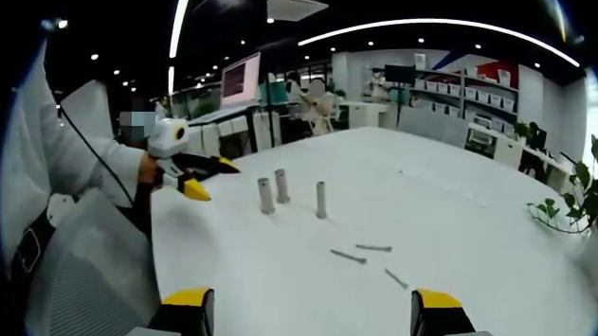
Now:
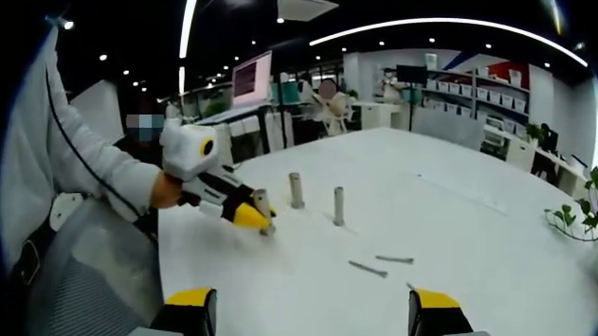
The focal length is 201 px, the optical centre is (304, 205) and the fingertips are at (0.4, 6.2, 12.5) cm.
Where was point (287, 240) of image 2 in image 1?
[273, 234]
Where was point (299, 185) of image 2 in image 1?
[285, 181]
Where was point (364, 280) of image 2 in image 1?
[346, 269]
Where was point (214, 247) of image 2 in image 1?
[205, 241]
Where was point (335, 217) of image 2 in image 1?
[318, 210]
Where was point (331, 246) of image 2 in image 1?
[314, 238]
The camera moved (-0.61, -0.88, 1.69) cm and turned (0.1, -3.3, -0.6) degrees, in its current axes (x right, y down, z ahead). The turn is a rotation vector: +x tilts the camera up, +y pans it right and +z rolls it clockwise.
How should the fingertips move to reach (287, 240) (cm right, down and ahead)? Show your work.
In image 1: (273, 234)
Lens distortion: small
Corrected for the turn = (273, 234) rotated by (-0.1, 3.3, 0.6) degrees = (284, 234)
Shift in y = 234 - 240 = -6 px, too small to triangulate
Estimated depth ≈ 29.7 cm
Right of the camera ≈ -2.5 cm
Down from the camera ≈ 5.4 cm
From the fingertips = (right, down, depth) - fingertips = (-2.5, 5.4, 29.7) - (0.4, 6.2, 12.5) = (-2.9, -0.8, 17.2) cm
Would the fingertips close on that exact spot? no
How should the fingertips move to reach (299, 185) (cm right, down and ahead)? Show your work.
In image 1: (285, 181)
Lens distortion: small
Corrected for the turn = (285, 181) rotated by (-0.1, 3.3, 0.6) degrees = (297, 181)
Shift in y = 181 - 185 = -4 px, too small to triangulate
Estimated depth ≈ 35.7 cm
Right of the camera ≈ -0.8 cm
Down from the camera ≈ -3.4 cm
From the fingertips = (right, down, depth) - fingertips = (-0.8, -3.4, 35.7) - (0.4, 6.2, 12.5) = (-1.2, -9.6, 23.2) cm
Would the fingertips close on that exact spot? no
